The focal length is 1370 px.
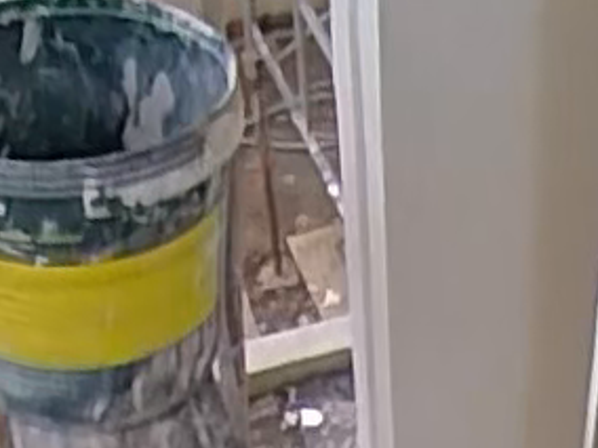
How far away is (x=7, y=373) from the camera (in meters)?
1.31

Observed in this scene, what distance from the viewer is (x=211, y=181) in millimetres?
1235

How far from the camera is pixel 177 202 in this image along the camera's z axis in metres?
1.22

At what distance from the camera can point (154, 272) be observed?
1237 mm

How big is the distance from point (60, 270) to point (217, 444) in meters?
0.26

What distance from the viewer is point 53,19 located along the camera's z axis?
1.41m

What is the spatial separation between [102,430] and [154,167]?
325mm

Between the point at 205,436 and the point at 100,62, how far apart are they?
0.40 m

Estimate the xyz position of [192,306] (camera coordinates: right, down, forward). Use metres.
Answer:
(-0.099, 0.076, 1.278)

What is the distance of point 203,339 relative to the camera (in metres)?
1.38

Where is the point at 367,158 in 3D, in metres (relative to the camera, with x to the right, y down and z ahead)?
(0.127, -0.120, 2.546)

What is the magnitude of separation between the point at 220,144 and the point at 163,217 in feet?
0.33

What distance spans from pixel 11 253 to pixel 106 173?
12.5cm

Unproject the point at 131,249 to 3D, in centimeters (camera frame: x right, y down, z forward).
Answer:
(-14.7, 2.3, 121.3)

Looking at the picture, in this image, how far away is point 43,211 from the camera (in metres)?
1.17

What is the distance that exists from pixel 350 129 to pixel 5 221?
1.51 m

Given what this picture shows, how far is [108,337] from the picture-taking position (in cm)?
127.7

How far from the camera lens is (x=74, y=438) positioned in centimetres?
134.8
